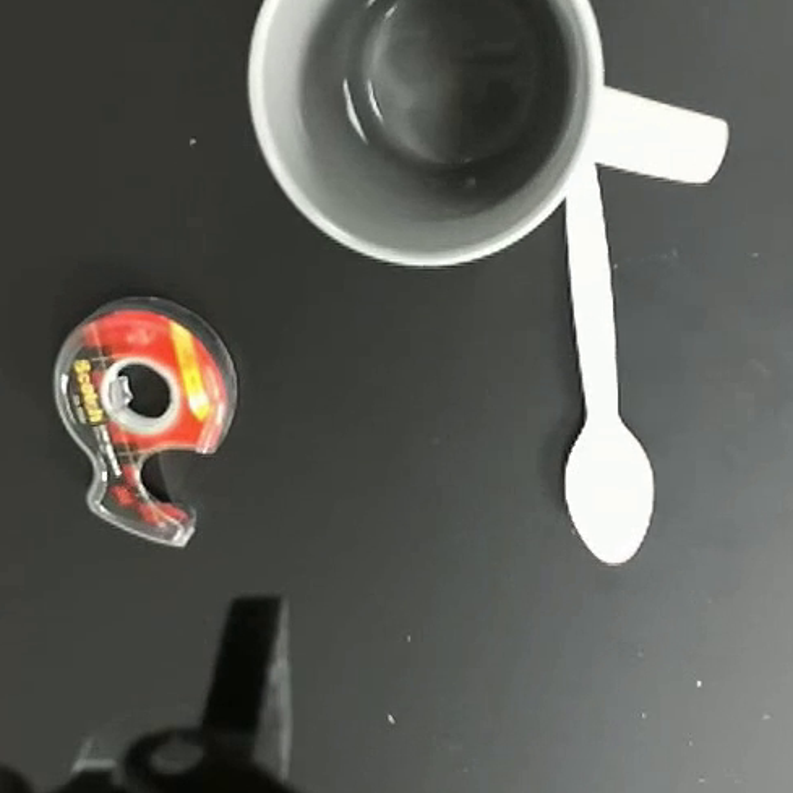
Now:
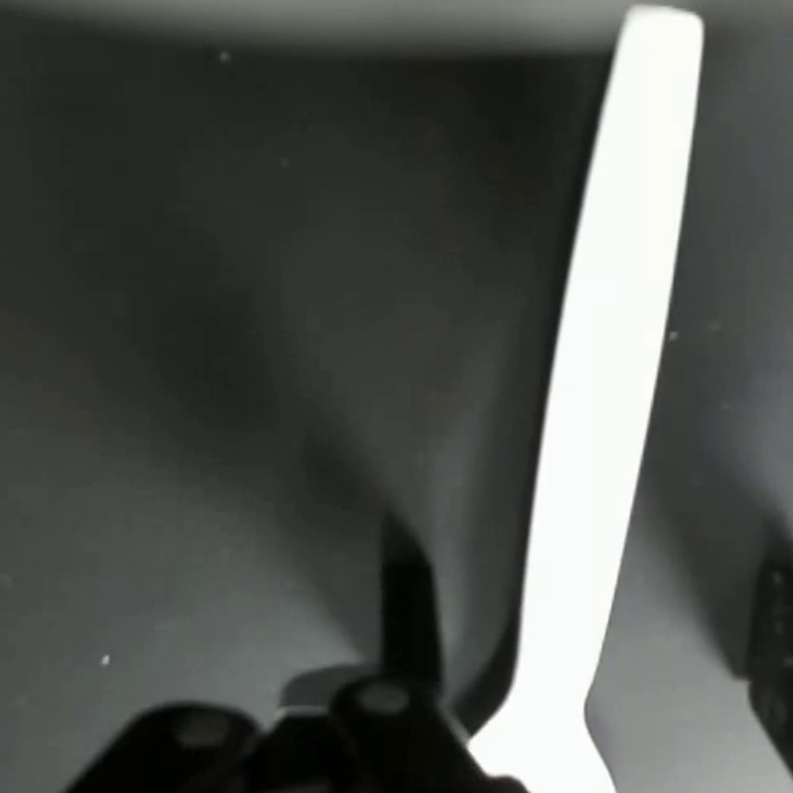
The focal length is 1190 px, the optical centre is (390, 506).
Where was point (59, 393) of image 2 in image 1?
[401, 341]
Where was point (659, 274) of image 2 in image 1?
[602, 247]
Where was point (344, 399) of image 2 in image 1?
[502, 319]
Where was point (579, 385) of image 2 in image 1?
[584, 293]
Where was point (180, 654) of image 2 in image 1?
[463, 431]
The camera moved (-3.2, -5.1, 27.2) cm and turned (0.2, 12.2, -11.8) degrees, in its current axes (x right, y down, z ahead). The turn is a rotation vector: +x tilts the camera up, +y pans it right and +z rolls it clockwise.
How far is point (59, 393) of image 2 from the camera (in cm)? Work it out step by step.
In image 1: (401, 341)
Lens distortion: small
Without the rotation = (401, 341) rotated by (-0.2, -12.2, 11.8) degrees = (180, 322)
Parallax in x = 180 - 59 = 121 px
Pixels from centre = 180 - 390 = -210 px
Depth = (focal length * move right - pixels from centre * move ahead) / parallax = (1190 * (-3.2) - (-210) * 27.2) / 121 = (-3808 - (-5712)) / 121 = 1904 / 121 = 15.7 cm
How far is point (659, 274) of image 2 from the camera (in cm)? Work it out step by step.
In image 1: (602, 247)
Lens distortion: small
Without the rotation = (602, 247) rotated by (-0.2, -12.2, 11.8) degrees = (395, 278)
Parallax in x = 395 - 659 = -264 px
Pixels from centre = 395 - 390 = 5 px
Depth = (focal length * move right - pixels from centre * move ahead) / parallax = (1190 * (-3.2) - 5 * 27.2) / (-264) = (-3808 - 136) / (-264) = -3944 / (-264) = 14.9 cm
